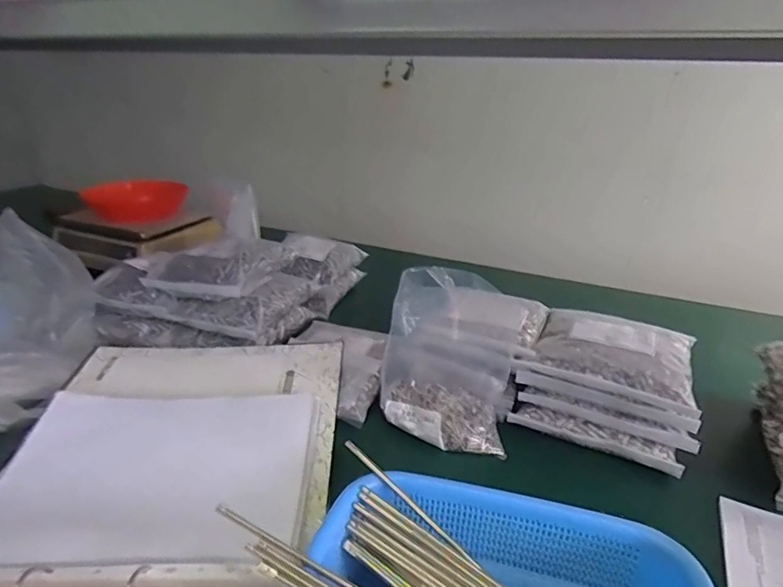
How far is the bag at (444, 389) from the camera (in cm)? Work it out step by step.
Edge pixels: (443, 268), (442, 450)
True span ≈ 22.1 cm
Span in the image = √((443 - 442)² + (450 - 268)²) = 182 px
Focal length ≈ 500 px
Depth = focal length · true span / span in the image = 500 · 22.1 / 182 = 60.7 cm
